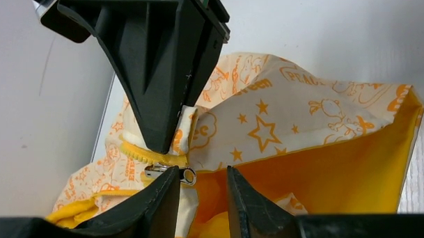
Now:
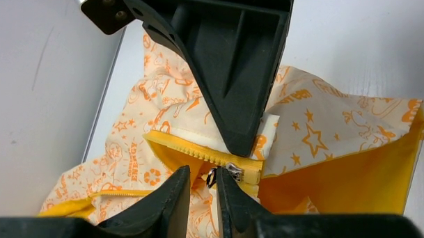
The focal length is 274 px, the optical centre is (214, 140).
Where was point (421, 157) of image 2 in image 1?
[416, 147]
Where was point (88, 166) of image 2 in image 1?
[92, 167]
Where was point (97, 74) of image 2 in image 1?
[102, 76]
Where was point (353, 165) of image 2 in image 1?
[342, 158]
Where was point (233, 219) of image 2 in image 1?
on the gripper
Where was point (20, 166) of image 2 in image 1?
[31, 169]
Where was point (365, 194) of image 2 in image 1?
[354, 189]
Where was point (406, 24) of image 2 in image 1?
out of view
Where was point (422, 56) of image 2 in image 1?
[418, 33]
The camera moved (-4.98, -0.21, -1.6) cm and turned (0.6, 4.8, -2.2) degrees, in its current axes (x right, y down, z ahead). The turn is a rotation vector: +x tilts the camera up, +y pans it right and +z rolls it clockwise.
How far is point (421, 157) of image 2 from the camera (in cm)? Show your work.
In image 1: (416, 147)
Lens distortion: small
Without the rotation = (416, 147) rotated by (-0.6, -4.8, 2.2) degrees = (382, 156)
Parallax in x = 382 - 421 = -39 px
Pixels from centre = 382 - 214 = 168 px
Depth = (focal length * move right - pixels from centre * move ahead) / parallax = (274 * (-4.98) - 168 * (-1.6)) / (-39) = (-1364.52 - (-268.8)) / (-39) = -1095.72 / (-39) = 28.1 cm
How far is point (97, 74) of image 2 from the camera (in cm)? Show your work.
In image 1: (102, 76)
Lens distortion: small
Without the rotation = (102, 76) rotated by (-0.6, -4.8, 2.2) degrees = (77, 72)
Parallax in x = 77 - 97 = -20 px
Pixels from centre = 77 - 214 = -137 px
Depth = (focal length * move right - pixels from centre * move ahead) / parallax = (274 * (-4.98) - (-137) * (-1.6)) / (-20) = (-1364.52 - 219.2) / (-20) = -1583.72 / (-20) = 79.2 cm
